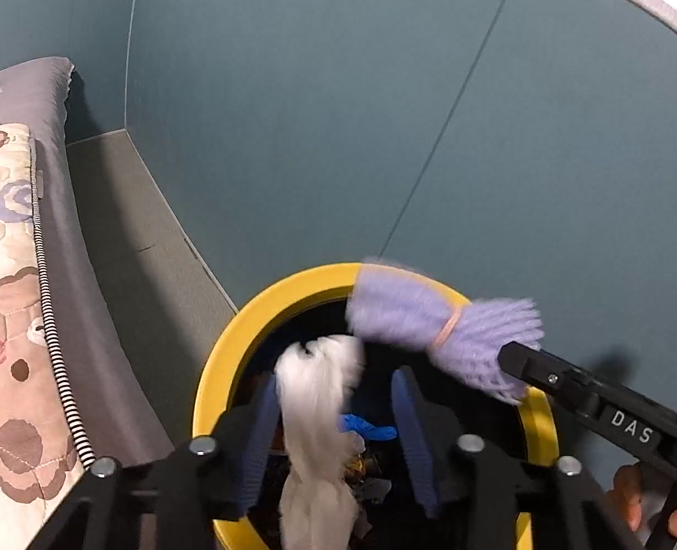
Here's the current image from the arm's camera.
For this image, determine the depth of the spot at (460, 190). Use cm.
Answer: 32
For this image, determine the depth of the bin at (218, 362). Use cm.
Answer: 18
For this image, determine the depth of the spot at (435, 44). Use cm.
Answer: 27
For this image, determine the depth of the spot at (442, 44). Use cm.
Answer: 27
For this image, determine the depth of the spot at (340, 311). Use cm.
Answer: 27
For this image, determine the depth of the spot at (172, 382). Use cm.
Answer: 68
